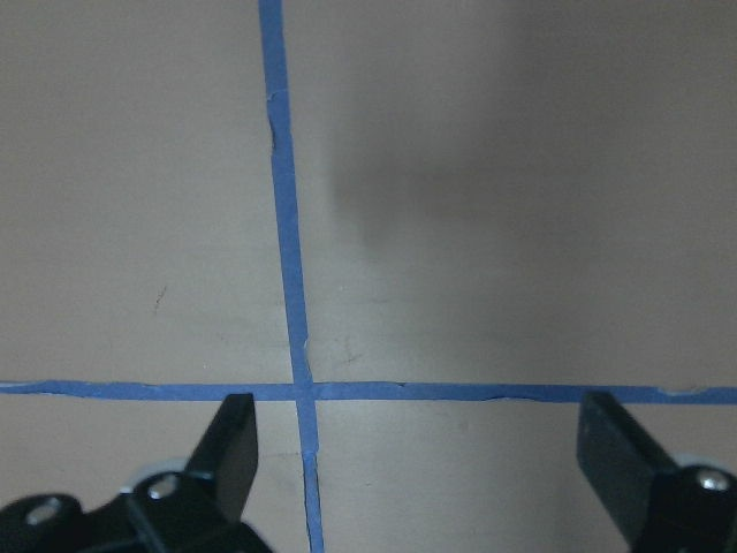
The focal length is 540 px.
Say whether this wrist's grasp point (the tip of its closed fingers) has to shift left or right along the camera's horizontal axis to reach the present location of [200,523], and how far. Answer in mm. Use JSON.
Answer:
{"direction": "left", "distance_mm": 40}

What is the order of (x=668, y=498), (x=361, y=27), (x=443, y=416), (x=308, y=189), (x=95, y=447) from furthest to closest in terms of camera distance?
(x=95, y=447) > (x=443, y=416) > (x=308, y=189) > (x=361, y=27) > (x=668, y=498)

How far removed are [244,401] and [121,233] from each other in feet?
0.538

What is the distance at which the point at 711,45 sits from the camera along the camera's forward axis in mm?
217

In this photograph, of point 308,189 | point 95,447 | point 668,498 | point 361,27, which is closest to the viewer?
point 668,498

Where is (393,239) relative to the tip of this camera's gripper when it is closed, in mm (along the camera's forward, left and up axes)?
(93, 4, 55)

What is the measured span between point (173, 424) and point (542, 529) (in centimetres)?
21.0

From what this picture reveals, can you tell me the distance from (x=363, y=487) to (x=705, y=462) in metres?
0.177

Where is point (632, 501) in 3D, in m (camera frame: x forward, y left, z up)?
(0.113, -0.054, -0.048)

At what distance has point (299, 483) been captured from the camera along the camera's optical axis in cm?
29.8

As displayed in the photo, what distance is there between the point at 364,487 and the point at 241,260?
5.56 inches

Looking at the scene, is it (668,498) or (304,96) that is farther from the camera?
(304,96)

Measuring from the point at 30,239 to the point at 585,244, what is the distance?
0.880ft

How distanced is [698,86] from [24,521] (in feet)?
0.857

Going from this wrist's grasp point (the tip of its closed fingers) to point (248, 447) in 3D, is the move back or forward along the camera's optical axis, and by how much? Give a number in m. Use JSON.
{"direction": "back", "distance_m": 0.026}

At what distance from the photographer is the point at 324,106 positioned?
0.236 m

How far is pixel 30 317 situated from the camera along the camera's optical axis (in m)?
0.280

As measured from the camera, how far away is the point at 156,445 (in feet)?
0.979

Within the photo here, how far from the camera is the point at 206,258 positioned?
0.861 feet

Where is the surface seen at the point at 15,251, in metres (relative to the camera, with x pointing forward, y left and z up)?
(0.270, 0.182, 0.012)

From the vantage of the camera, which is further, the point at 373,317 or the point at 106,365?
the point at 106,365

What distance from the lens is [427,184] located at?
24.3cm

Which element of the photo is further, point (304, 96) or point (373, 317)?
point (373, 317)

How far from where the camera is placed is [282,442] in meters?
0.291

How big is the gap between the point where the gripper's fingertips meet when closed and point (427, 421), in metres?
0.127

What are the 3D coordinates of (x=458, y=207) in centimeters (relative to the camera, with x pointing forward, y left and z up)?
(24.5, -3.7, 3.0)

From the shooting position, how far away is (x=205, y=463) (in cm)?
10.9
